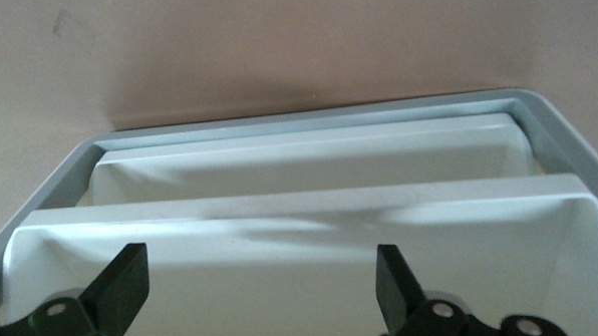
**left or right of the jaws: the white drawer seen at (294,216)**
right

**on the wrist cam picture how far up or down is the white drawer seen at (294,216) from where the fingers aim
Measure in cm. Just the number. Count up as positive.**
+2.2

